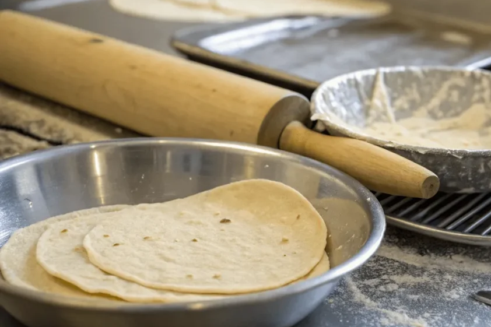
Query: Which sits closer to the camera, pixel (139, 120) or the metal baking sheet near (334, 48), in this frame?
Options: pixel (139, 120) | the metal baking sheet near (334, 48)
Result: pixel (139, 120)
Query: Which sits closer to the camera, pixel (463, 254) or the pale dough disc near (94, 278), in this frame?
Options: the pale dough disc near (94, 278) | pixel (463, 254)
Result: the pale dough disc near (94, 278)
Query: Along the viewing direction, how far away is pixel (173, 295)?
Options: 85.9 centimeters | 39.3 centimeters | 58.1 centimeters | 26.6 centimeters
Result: 58.1 centimeters
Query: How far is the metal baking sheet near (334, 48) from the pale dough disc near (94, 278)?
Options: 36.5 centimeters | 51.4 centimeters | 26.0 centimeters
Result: 51.4 centimeters
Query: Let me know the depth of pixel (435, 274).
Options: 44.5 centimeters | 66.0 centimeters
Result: 66.0 centimeters
